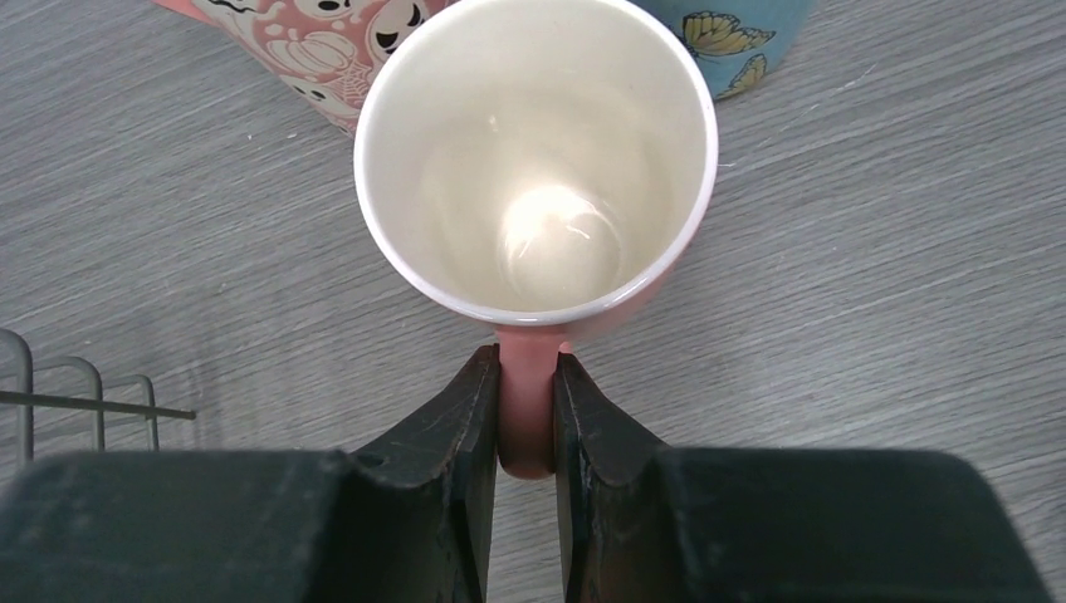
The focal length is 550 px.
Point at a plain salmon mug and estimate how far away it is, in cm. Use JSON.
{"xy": [538, 131], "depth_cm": 15.6}
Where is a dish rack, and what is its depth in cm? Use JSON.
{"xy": [20, 398], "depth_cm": 15.8}
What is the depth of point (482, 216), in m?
0.17
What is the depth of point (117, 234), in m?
0.26
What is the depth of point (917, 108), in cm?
20.8
